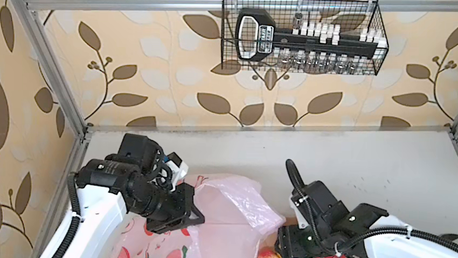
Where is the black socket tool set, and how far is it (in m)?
(306, 44), 0.857 m
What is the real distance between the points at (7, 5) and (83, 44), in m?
0.184
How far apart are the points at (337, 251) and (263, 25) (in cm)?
49.1
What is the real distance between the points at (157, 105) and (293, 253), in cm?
66.1
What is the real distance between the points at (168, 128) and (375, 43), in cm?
67.5
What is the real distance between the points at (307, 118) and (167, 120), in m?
0.436
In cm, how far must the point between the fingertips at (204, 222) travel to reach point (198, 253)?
7.1
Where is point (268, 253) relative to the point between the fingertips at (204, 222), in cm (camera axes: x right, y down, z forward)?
13.1, 7.6, 6.4
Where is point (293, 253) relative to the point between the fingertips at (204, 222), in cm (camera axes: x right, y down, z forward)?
17.5, 5.7, -1.9
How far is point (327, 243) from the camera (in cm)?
65.3
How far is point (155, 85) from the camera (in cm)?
114.1
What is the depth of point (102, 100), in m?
1.193
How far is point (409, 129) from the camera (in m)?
1.252
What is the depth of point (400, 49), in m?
1.050
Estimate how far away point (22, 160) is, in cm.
97.9
